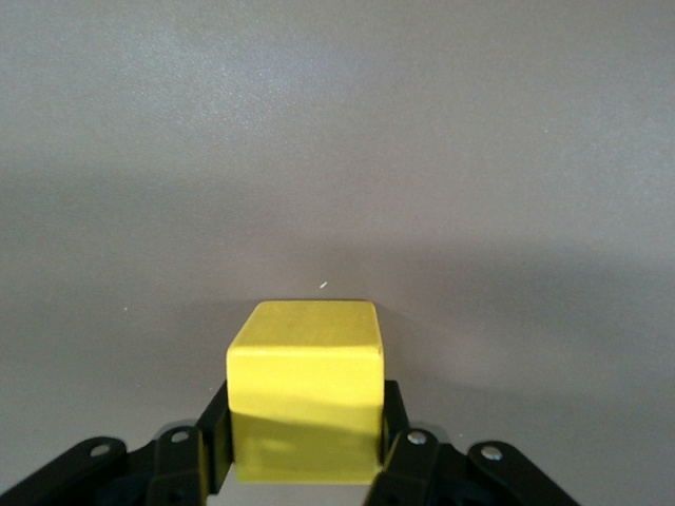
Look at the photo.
### Can you estimate how wide the yellow block near column 306, row 380 actually is, in centimeters? Leave out the unit.
4.9

### Estimate how far from the lens the yellow block near column 306, row 380 is. Answer in centimeters. Leave out the unit.
12.7

